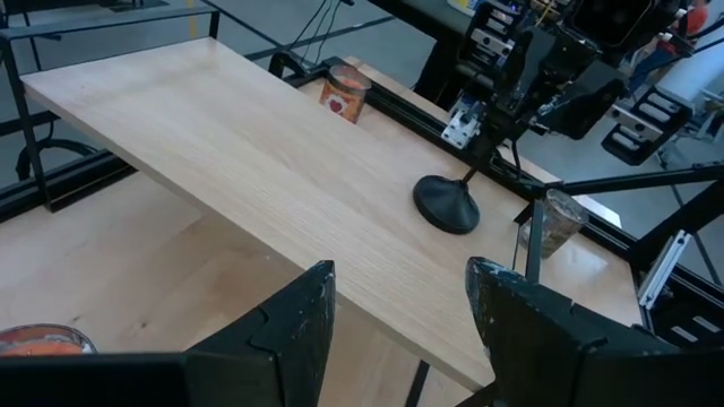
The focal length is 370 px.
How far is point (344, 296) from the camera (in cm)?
23.7
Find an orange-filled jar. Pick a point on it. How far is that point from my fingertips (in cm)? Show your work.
Where the fingertips would meet: at (398, 271), depth ≈ 11.0 cm
Orange-filled jar: at (347, 84), depth ≈ 59.8 cm
Forward = object depth - fingertip depth = 59.8 - 11.0 = 48.8 cm
Right of the fingertips ≈ -3.8 cm
Down from the fingertips ≈ -22.0 cm
Straight-line distance = sqrt(forward^2 + right^2 + down^2) = sqrt(48.8^2 + (-3.8)^2 + (-22.0)^2) = 53.7 cm
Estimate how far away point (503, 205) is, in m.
0.68
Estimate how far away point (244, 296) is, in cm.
36.9
